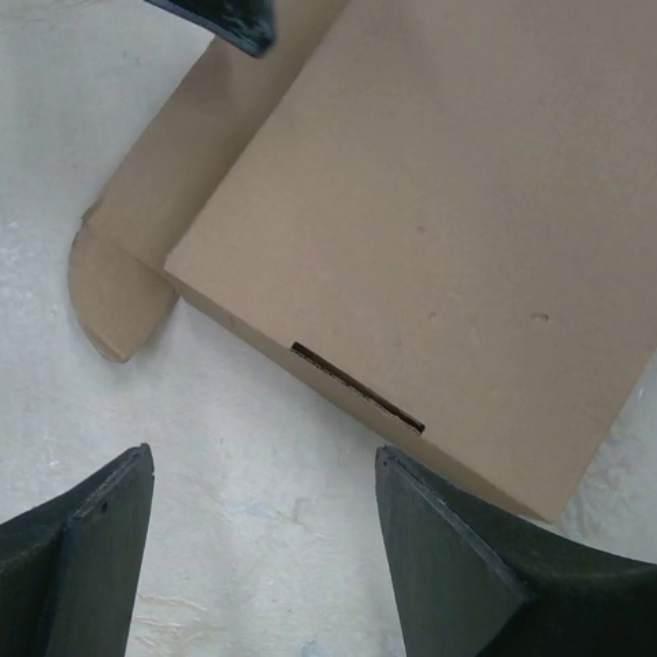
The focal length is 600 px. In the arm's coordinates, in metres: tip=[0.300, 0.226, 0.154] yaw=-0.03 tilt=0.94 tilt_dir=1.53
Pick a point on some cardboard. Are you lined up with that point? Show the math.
Cardboard: pixel (448, 240)
Going straight down, the gripper lands at: (265, 427)
Offset right in the picture ≈ 0.073 m
Offset up in the picture ≈ 0.075 m
Picture right, in the arm's axes = (cos(yaw), sin(yaw)) = (cos(-0.03), sin(-0.03)) = (1.000, -0.030)
Picture up, in the arm's axes = (-sin(yaw), cos(yaw)) = (0.030, 1.000)
Move = offset right × picture right + offset up × picture up = 0.073 × (1.000, -0.030) + 0.075 × (0.030, 1.000) = (0.075, 0.073) m
Target = tip + move = (0.300, 0.226) + (0.075, 0.073) = (0.375, 0.299) m
Length of the move = √(0.075² + 0.073²) = 0.105 m
Lined up (within 0.02 m)? 0.105 ≥ 0.02, so no
